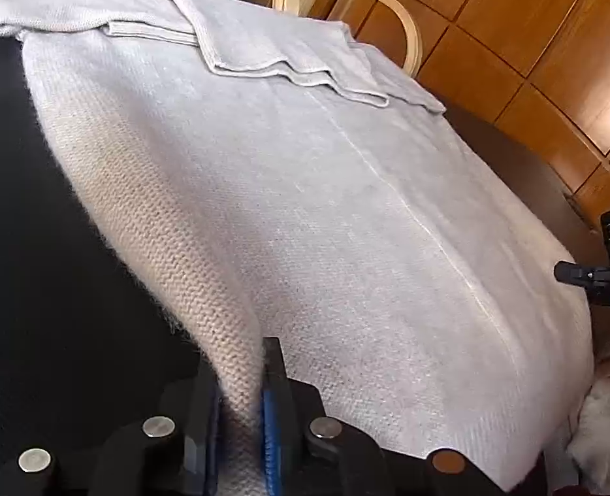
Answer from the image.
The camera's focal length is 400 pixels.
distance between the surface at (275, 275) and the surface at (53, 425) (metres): 0.102
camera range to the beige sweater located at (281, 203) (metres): 0.197
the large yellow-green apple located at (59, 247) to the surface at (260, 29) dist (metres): not in this picture
